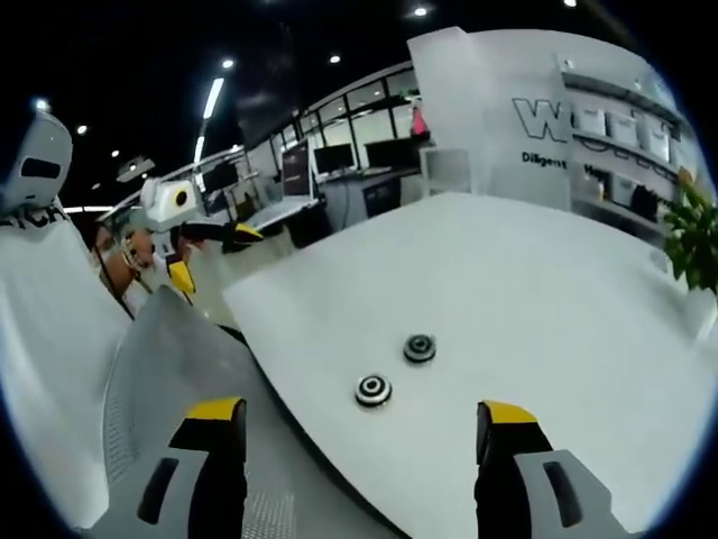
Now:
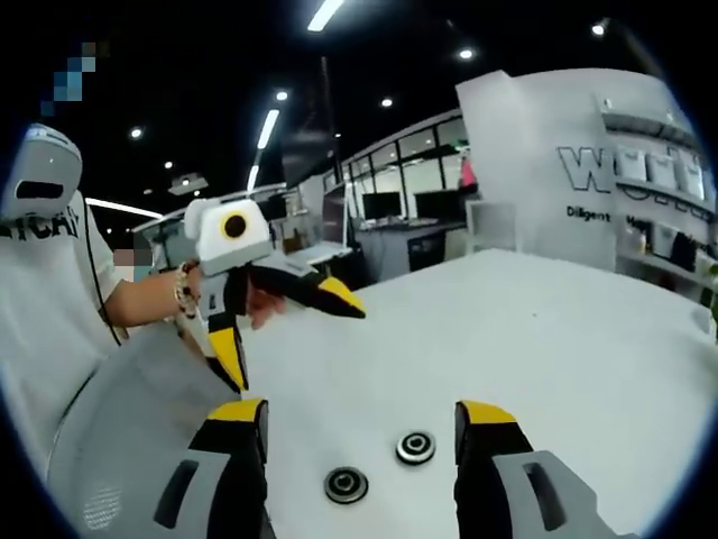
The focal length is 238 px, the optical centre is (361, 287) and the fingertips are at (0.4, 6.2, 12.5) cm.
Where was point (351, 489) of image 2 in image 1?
[379, 391]
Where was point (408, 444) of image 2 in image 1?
[414, 345]
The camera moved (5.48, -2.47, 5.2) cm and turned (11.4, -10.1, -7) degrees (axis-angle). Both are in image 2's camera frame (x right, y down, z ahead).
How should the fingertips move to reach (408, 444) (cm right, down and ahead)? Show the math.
Same point in image 1: (414, 345)
Lens distortion: too large to triangulate
Depth ≈ 20.8 cm
Right of the camera ≈ 5.0 cm
Down from the camera ≈ 16.5 cm
Offset = (right, down, depth) - fingertips = (5.0, 16.5, 20.8) - (0.4, 6.2, 12.5) = (4.6, 10.3, 8.3) cm
Would the fingertips close on that exact spot? no
